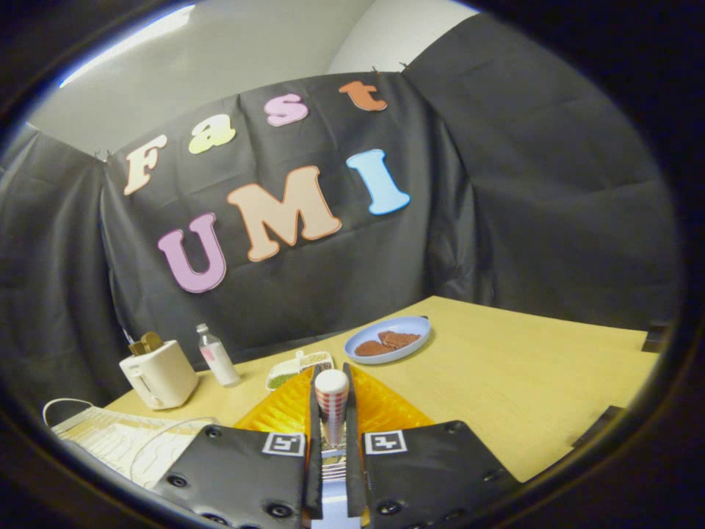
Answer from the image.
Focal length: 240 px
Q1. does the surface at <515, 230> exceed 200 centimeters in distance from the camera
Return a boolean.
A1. false

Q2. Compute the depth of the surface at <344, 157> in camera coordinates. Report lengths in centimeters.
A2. The surface at <344, 157> sits about 84.7 centimeters away.

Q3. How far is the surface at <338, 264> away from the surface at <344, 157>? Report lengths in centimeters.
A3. About 47.4 centimeters.

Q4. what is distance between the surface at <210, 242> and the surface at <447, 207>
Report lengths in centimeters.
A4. Somewhere around 90.6 centimeters.

